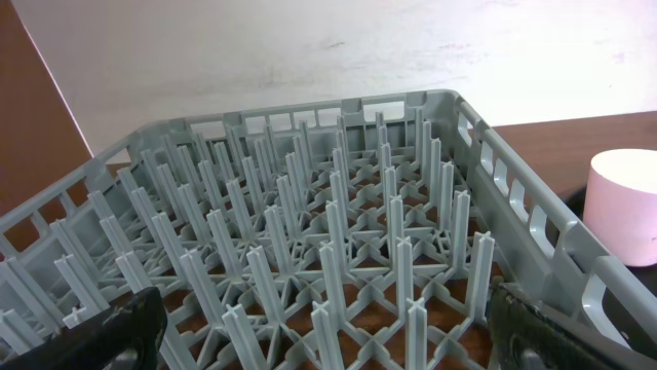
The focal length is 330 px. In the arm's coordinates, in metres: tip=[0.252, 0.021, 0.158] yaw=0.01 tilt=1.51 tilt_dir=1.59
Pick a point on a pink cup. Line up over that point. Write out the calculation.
Pink cup: pixel (621, 190)
Where the gripper would land: below the image
Error right in the image ≈ 0.224 m
Error up in the image ≈ 0.161 m
Image right, in the arm's axes = (cos(yaw), sin(yaw)) = (cos(0.01), sin(0.01)) = (1.000, 0.010)
Image up, in the arm's axes = (-sin(yaw), cos(yaw)) = (-0.010, 1.000)
Move = error right × image right + error up × image up = 0.224 × (1.000, 0.010) + 0.161 × (-0.010, 1.000) = (0.222, 0.163) m
New position = tip + move = (0.252, 0.021) + (0.222, 0.163) = (0.474, 0.184) m
Distance to move = √(0.222² + 0.163²) = 0.275 m
Lined up to begin with (within 0.02 m)? 0.275 ≥ 0.02, so no
